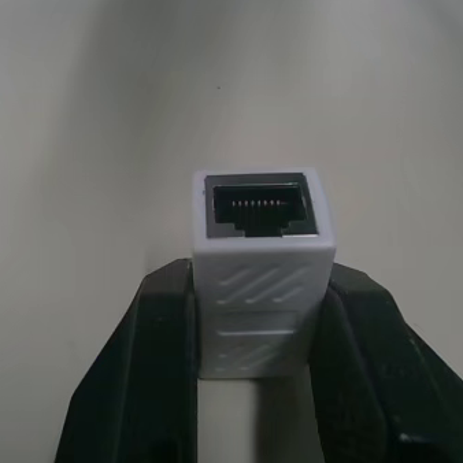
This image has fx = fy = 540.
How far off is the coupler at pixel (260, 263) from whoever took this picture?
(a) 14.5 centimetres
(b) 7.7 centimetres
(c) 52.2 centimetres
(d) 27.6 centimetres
b
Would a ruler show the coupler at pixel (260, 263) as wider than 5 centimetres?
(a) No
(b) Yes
a
